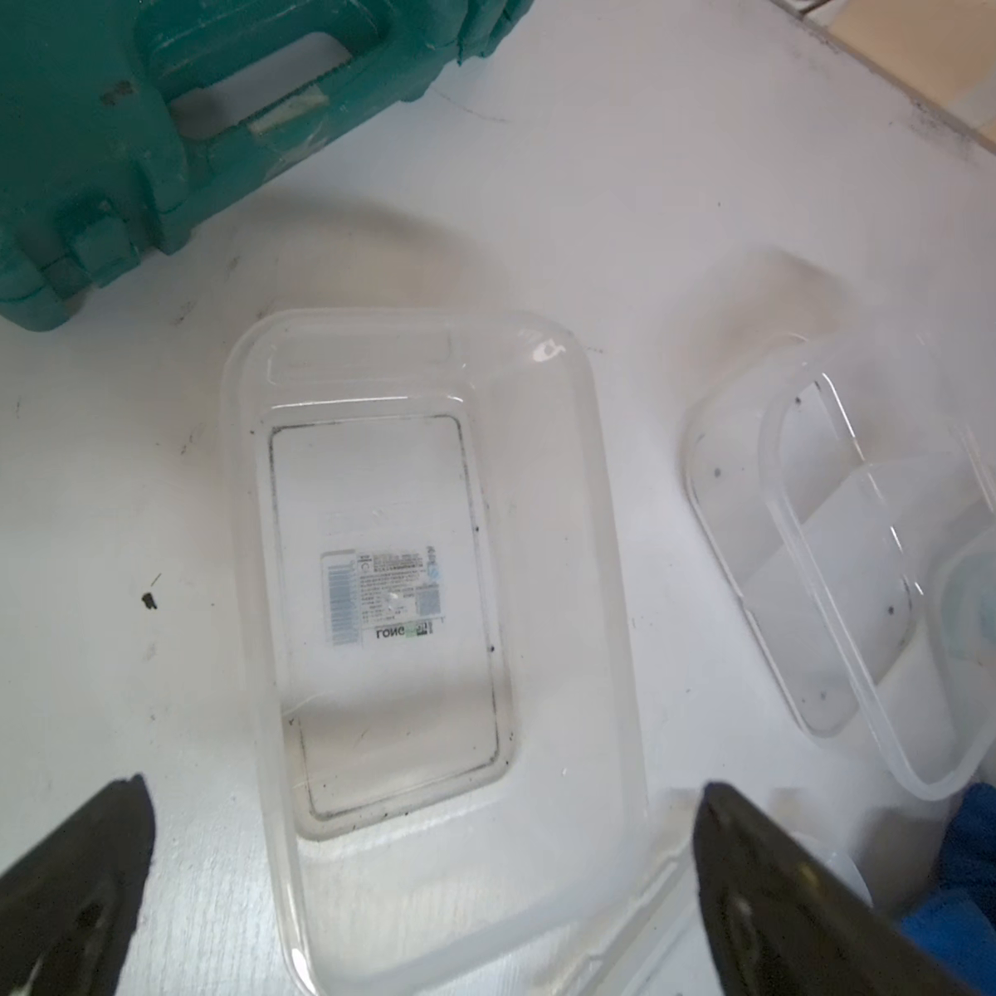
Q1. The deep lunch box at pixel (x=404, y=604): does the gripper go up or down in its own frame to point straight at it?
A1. Down

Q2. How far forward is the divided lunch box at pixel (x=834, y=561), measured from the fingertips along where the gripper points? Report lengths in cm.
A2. 20.4 cm

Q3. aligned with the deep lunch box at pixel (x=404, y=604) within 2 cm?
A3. No

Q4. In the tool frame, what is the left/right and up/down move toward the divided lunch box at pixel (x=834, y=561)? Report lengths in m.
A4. 0.235 m right; 0.085 m down

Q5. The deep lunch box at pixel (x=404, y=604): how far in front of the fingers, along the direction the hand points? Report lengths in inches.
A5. 4.7 in

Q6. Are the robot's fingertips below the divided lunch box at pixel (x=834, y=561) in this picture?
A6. Yes

